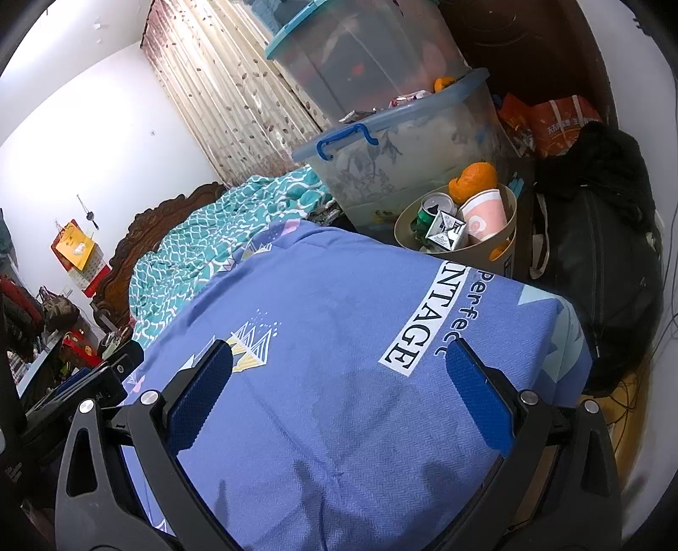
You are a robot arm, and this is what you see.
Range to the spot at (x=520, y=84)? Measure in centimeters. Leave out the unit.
67.6
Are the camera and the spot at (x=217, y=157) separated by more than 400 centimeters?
No
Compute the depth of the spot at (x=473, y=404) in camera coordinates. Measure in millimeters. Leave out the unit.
83
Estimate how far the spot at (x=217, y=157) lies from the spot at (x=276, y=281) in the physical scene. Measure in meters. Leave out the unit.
2.285
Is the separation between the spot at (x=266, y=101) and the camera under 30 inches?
No
